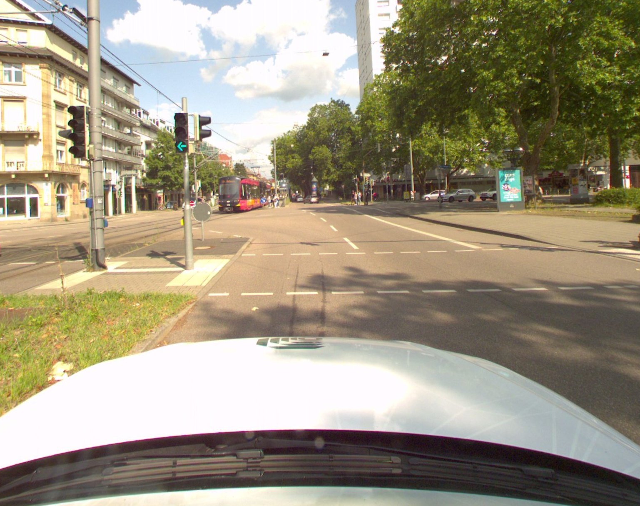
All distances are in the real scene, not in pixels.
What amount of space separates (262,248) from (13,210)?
1564 inches

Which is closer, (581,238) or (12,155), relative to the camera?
(581,238)

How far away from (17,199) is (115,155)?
12.4 meters

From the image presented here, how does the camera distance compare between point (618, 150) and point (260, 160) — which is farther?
point (260, 160)

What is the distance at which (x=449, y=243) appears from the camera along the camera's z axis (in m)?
12.1

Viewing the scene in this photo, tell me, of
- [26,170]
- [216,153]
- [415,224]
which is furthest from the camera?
[216,153]

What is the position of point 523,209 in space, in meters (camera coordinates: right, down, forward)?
(10.92, -2.47, 22.96)

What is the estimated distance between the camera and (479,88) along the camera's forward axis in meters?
20.8

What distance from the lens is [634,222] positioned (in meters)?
14.7

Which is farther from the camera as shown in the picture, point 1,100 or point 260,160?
point 260,160

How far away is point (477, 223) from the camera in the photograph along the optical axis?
17.4 m

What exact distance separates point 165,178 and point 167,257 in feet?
203

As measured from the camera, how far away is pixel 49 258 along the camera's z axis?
10.7 metres

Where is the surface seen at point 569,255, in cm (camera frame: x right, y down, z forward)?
(540, -2, 955)

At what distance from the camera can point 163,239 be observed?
14771 mm

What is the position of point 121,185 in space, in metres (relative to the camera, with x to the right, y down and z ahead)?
(-26.80, -8.73, 51.39)

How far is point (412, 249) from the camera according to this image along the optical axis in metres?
11.0

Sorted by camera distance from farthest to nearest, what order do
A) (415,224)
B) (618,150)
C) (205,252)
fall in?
(618,150) → (415,224) → (205,252)

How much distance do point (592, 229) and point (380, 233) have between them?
655 cm

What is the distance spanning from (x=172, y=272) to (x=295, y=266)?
2.48 m

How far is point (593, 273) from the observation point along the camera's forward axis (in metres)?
7.60

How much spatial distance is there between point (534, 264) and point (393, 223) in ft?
39.6

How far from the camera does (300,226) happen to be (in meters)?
19.6
